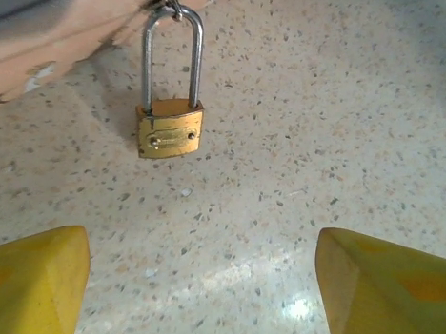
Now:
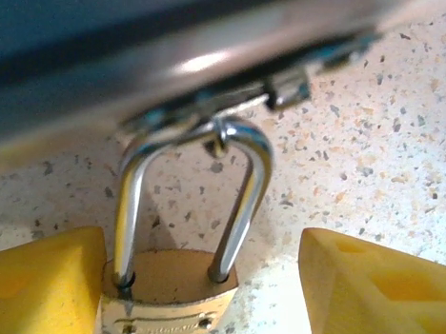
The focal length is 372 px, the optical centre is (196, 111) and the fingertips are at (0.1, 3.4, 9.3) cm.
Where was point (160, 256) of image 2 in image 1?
[163, 102]
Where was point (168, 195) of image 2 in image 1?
[161, 86]
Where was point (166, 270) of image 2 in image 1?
[167, 106]
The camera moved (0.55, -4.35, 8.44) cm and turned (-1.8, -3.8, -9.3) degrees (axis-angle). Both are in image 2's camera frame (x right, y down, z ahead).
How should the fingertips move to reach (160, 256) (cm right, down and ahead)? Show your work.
Same point in image 1: (163, 102)
Lens distortion: small
Corrected for the turn = (163, 102) rotated by (1.8, 3.8, 9.3) degrees = (190, 87)
Shift in y = 87 - 256 = -169 px
Pixels from centre = 87 - 111 = -24 px
Depth = (focal length * move down - pixels from centre * move ahead) / shift = (372 * (-4.35) - (-24) * 8.44) / (-169) = (-1618.2 - (-202.56)) / (-169) = -1415.64 / (-169) = 8.4 cm
Right of the camera = (x - centre x) * depth / focal length = (160 - 196) * 8.4 / 372 = -0.8 cm
Down from the camera = (y - centre y) * depth / focal length = (256 - 111) * 8.4 / 372 = 3.3 cm
From the fingertips = (right, down, depth) - fingertips = (-0.8, 3.3, 8.4) - (0.1, 3.4, 9.3) = (-0.9, -0.1, -0.9) cm
Would closing now pinch that exact spot? yes
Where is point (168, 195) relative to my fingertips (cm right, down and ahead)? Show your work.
Same point in image 1: (161, 86)
Lens distortion: small
Corrected for the turn = (161, 86) rotated by (1.8, 3.8, 9.3) degrees = (191, 71)
Shift in y = 71 - 195 = -124 px
Pixels from centre = 71 - 111 = -40 px
Depth = (focal length * move down - pixels from centre * move ahead) / shift = (372 * (-4.35) - (-40) * 8.44) / (-124) = (-1618.2 - (-337.6)) / (-124) = -1280.6 / (-124) = 10.3 cm
Right of the camera = (x - centre x) * depth / focal length = (168 - 196) * 10.3 / 372 = -0.8 cm
Down from the camera = (y - centre y) * depth / focal length = (195 - 111) * 10.3 / 372 = 2.3 cm
From the fingertips = (right, down, depth) - fingertips = (-0.8, 2.3, 10.3) - (0.1, 3.4, 9.3) = (-0.9, -1.1, 1.0) cm
Would closing now pinch that exact spot? maybe
